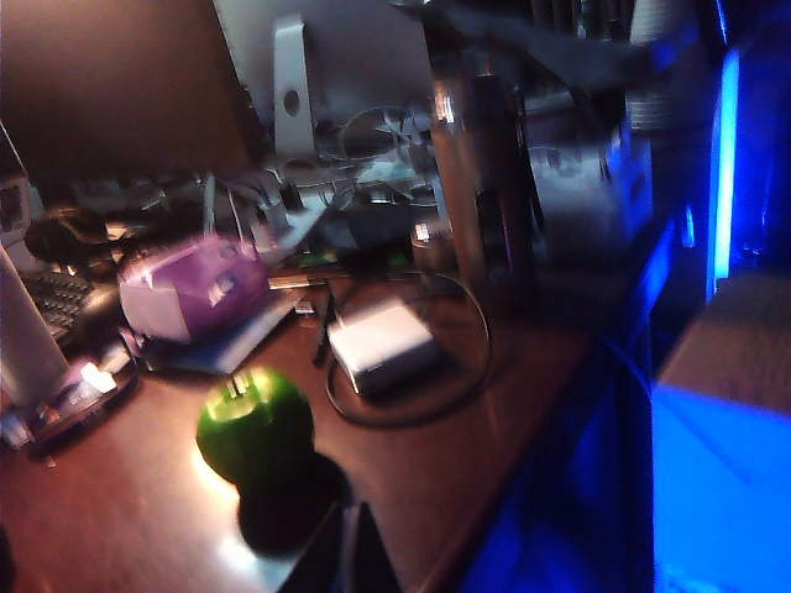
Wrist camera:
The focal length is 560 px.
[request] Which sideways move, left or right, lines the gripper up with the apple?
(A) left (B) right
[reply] A
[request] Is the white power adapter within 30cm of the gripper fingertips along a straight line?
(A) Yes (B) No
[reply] B
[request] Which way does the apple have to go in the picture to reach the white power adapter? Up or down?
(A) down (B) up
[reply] B
